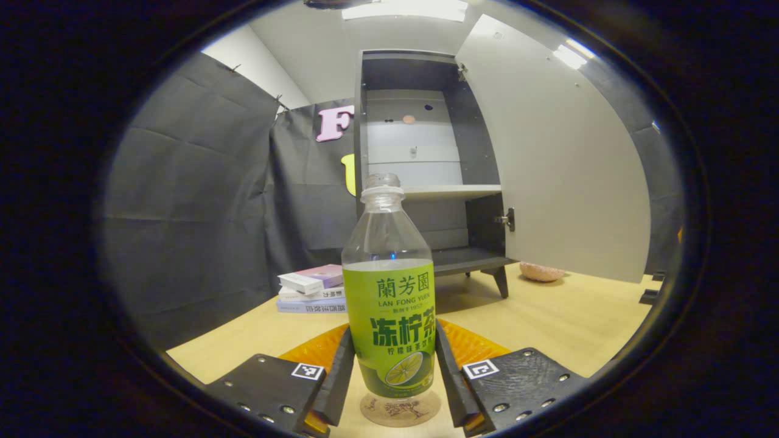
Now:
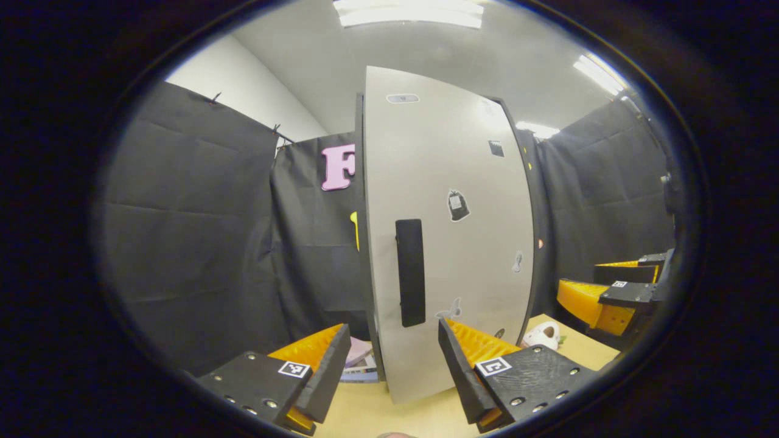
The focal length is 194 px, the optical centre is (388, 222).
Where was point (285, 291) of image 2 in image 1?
[271, 231]
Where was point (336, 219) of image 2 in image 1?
[327, 163]
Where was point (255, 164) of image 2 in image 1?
[259, 121]
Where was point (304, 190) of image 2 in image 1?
[300, 141]
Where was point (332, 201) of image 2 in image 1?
[325, 149]
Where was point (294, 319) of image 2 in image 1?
[277, 261]
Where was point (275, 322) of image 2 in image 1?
[257, 261]
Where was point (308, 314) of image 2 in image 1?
[291, 254]
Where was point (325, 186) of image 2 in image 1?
[319, 138]
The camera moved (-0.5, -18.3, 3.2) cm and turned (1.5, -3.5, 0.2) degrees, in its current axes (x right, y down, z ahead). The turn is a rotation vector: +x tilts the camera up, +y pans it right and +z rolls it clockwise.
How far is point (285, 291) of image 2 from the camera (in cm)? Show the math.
Same point in image 1: (271, 231)
Lens distortion: too large to triangulate
Depth by eye ≈ 47.6 cm
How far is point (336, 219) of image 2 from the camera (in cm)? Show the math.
Same point in image 1: (327, 163)
Lens distortion: too large to triangulate
Depth by eye ≈ 53.7 cm
